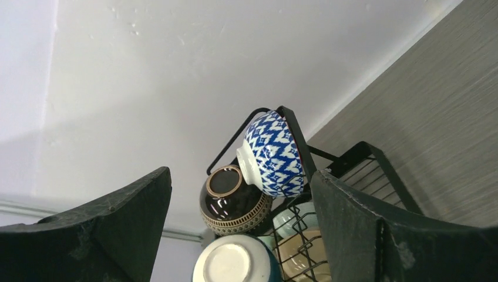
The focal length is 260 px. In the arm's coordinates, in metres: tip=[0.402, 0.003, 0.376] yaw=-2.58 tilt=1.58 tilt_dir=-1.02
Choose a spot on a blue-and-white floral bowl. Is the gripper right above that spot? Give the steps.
Blue-and-white floral bowl: at (268, 158)
Where the gripper would land: right of the picture
Error right in the picture ≈ -0.070 m
Error up in the picture ≈ 0.089 m
Picture right, in the arm's axes = (cos(yaw), sin(yaw)) = (cos(-2.58), sin(-2.58)) = (-0.846, -0.533)
Picture up, in the arm's axes = (-sin(yaw), cos(yaw)) = (0.533, -0.846)
Move = error right × picture right + error up × picture up = -0.070 × (-0.846, -0.533) + 0.089 × (0.533, -0.846) = (0.107, -0.038) m
Target = tip + move = (0.402, 0.003) + (0.107, -0.038) = (0.509, -0.035) m
Distance to move = √(0.107² + (-0.038)²) = 0.114 m
Lined up (within 0.02 m)? 0.114 ≥ 0.02, so no
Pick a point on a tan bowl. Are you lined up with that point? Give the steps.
Tan bowl: at (295, 267)
Where the gripper would land: right of the picture
Error right in the picture ≈ -0.229 m
Error up in the picture ≈ 0.034 m
Picture right, in the arm's axes = (cos(yaw), sin(yaw)) = (cos(-2.58), sin(-2.58)) = (-0.846, -0.533)
Picture up, in the arm's axes = (-sin(yaw), cos(yaw)) = (0.533, -0.846)
Move = error right × picture right + error up × picture up = -0.229 × (-0.846, -0.533) + 0.034 × (0.533, -0.846) = (0.212, 0.093) m
Target = tip + move = (0.402, 0.003) + (0.212, 0.093) = (0.614, 0.096) m
Distance to move = √(0.212² + 0.093²) = 0.232 m
Lined up (within 0.02 m)? 0.232 ≥ 0.02, so no
